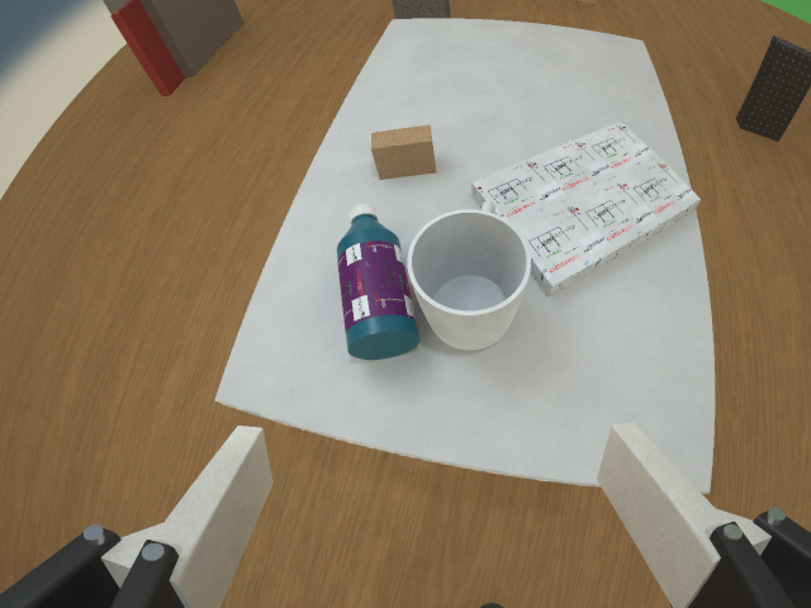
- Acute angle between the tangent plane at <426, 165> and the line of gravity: 0 deg
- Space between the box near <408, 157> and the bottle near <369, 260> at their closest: 0.075 m
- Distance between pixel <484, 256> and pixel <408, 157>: 0.167 m
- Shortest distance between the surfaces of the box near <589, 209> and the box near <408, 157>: 0.058 m
